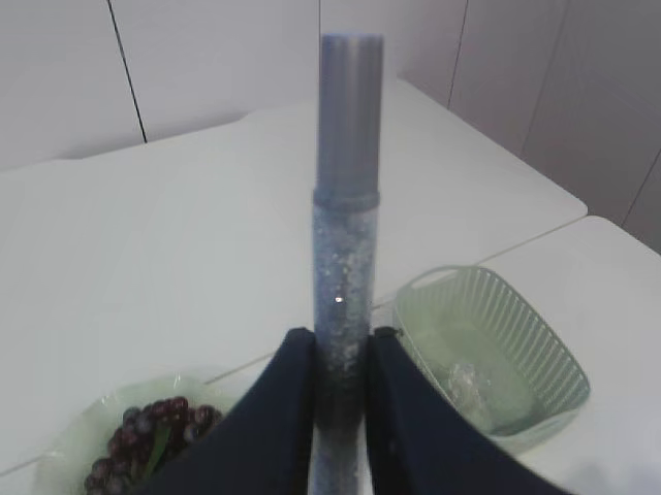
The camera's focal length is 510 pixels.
> Which is farther away in this picture, the silver glitter glue tube at [347, 238] or pixel [656, 310]?
A. the silver glitter glue tube at [347, 238]
B. pixel [656, 310]
B.
> From this vantage point, how far off is pixel [191, 253]?
A. 114.0 centimetres
B. 78.7 centimetres
C. 165.0 centimetres
B.
> how far apart pixel [656, 310] and the silver glitter glue tube at [347, 238]
A. 168.2 centimetres
B. 77.4 centimetres
C. 16.4 centimetres
D. 35.6 centimetres
B.
> Estimate how far from the lens pixel [133, 283] is.
A. 73.8 centimetres
B. 47.5 centimetres
A.
> the depth at pixel [497, 402]?
A. 8.5 centimetres
B. 60.1 centimetres
C. 31.2 centimetres
D. 16.3 centimetres
B.
